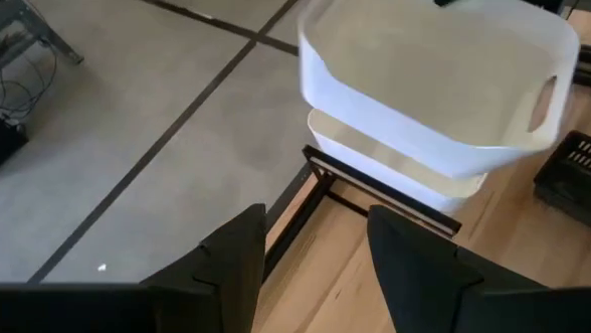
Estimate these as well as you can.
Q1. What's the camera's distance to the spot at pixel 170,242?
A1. 1629mm

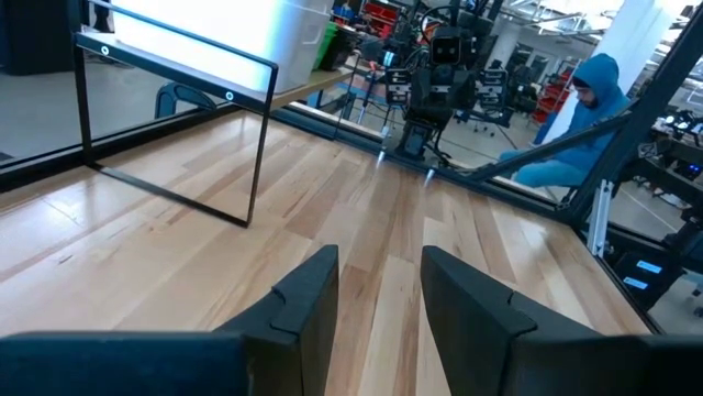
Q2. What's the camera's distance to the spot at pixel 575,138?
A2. 680mm

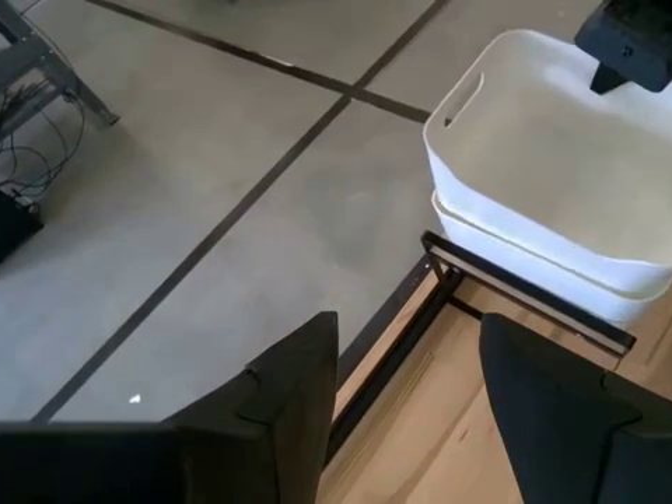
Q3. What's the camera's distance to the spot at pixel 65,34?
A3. 3919mm

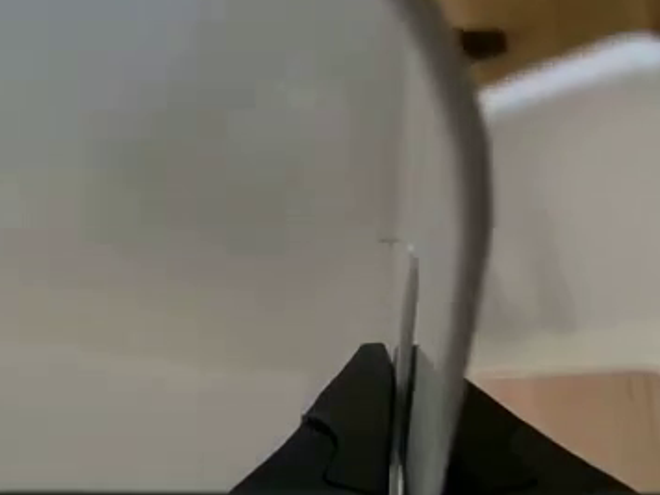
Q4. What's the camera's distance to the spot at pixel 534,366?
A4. 355mm

